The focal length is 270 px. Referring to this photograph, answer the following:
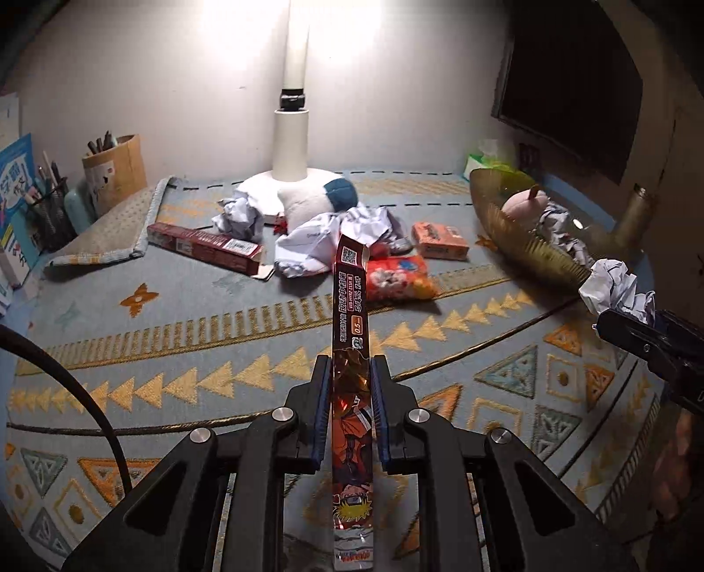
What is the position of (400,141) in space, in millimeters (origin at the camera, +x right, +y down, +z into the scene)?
(93, -278, 434)

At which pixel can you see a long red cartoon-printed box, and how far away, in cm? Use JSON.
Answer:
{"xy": [350, 304], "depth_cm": 13.3}

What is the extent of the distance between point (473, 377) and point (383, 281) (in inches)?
4.01

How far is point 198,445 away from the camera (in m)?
0.060

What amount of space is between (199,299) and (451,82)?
53.3cm

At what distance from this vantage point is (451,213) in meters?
0.367

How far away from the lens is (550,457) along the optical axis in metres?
0.128

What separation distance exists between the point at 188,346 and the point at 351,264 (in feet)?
0.442

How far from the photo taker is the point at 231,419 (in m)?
0.141

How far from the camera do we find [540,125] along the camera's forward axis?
0.358 m

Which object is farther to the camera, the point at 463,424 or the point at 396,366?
the point at 396,366

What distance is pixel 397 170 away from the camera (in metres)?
0.468

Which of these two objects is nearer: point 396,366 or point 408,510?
point 408,510

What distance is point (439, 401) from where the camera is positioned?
0.165 metres

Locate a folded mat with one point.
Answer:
(106,229)

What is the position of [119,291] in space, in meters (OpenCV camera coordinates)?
(-0.229, -0.002, 0.197)

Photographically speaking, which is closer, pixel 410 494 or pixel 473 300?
pixel 410 494

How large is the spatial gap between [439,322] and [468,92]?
0.478 meters

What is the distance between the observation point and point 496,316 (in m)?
0.226
